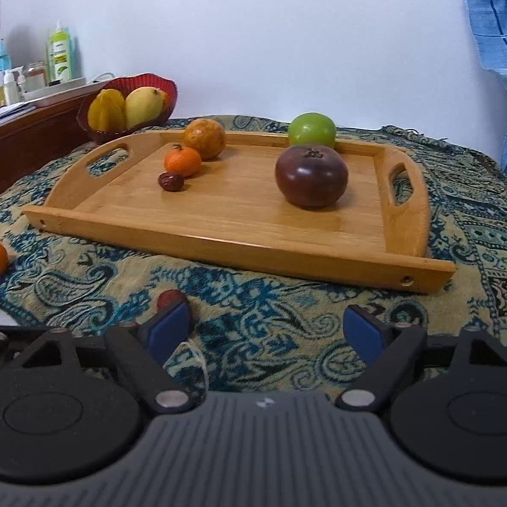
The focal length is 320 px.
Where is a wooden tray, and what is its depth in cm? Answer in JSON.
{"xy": [231, 217], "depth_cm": 27.0}
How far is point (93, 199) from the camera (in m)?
0.304
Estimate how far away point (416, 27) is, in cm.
54.3
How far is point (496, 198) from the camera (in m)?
0.342
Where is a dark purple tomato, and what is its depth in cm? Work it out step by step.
Location: (311, 174)
Edges: (275, 175), (347, 175)
Apparent size = 347 - 275 = 72 px
Actual size ≈ 6.2 cm
Depth = focal length * actual size / apparent size = 320 * 6.2 / 72 = 27.6 cm
